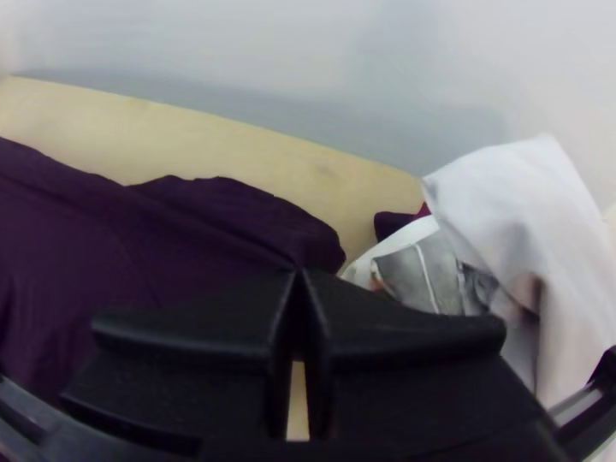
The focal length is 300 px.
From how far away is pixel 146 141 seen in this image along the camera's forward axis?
33.2 cm

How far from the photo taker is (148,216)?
27.2 cm

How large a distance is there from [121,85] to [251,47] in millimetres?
275

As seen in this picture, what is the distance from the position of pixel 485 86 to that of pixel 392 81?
0.399 ft

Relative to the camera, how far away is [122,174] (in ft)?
1.01

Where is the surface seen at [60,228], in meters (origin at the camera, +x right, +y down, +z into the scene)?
(-0.293, 0.008, 0.257)

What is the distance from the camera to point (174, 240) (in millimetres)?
274

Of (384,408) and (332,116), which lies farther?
(332,116)

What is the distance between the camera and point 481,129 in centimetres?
33.8

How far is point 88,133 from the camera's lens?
0.32 metres

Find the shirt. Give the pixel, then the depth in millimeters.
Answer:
(62, 247), 251 millimeters

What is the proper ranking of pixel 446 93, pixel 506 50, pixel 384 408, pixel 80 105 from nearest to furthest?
pixel 384 408, pixel 506 50, pixel 446 93, pixel 80 105

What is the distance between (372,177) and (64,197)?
39.0 centimetres

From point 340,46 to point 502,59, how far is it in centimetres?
19.7

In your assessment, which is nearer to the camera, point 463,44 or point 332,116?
point 463,44

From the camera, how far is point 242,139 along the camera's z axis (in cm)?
35.4

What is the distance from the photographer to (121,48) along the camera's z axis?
12.78 inches

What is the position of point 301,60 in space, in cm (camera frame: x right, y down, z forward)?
(-0.7, -20.7, 31.6)
